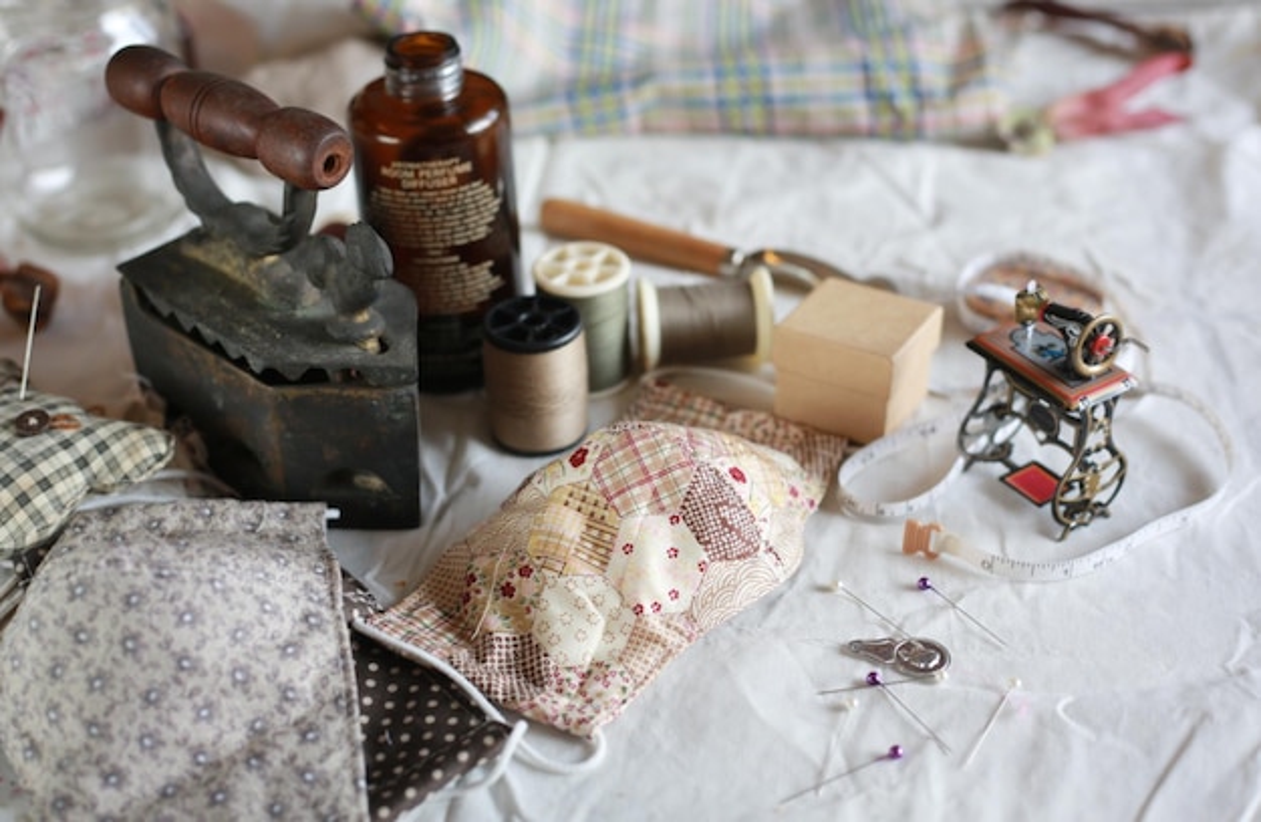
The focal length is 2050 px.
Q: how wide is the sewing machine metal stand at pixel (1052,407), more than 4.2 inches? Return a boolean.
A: False
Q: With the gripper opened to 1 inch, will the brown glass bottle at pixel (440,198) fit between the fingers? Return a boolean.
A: False
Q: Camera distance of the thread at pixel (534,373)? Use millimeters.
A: Close to 781 millimeters.
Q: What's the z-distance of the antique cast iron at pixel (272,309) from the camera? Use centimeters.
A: Its depth is about 76.2 centimeters.
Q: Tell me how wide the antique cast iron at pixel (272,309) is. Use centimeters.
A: Just about 10.1 centimeters.
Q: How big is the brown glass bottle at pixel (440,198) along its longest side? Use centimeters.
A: It's about 13.9 centimeters long.
